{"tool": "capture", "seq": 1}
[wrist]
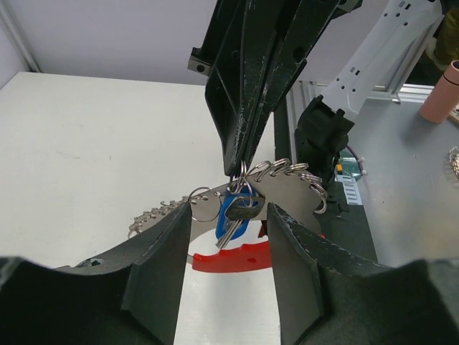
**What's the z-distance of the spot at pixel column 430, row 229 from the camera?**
20.1in

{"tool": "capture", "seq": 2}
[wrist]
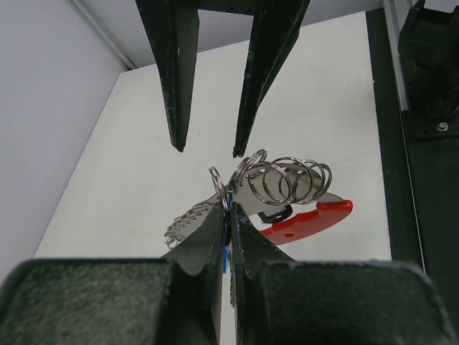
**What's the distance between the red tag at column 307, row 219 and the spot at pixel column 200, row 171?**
15.3in

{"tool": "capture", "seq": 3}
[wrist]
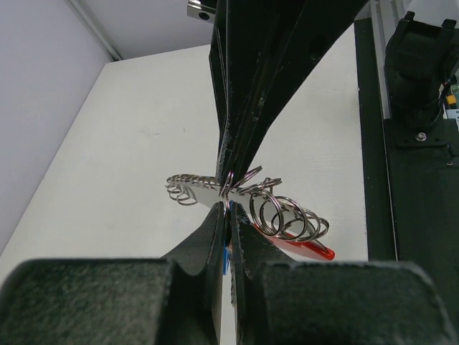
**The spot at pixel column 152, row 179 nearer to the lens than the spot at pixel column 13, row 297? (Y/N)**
N

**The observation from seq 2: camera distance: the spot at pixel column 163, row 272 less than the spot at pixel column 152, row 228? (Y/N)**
Y

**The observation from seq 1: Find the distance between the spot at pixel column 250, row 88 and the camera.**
6.5in

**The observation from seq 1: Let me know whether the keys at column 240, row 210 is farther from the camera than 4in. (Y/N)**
Y

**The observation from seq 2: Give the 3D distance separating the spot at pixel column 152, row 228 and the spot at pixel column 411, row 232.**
16.5in

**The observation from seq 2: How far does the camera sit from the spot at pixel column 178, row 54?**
4.8in

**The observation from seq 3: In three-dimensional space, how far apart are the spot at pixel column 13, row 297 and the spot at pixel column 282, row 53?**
4.4in

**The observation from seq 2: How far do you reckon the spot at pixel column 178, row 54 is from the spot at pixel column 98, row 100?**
30.2in

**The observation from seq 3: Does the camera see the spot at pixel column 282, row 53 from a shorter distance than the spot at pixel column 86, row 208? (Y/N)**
Y

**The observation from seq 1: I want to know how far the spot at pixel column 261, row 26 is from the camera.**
6.3in

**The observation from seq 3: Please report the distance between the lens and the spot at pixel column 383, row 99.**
19.2in

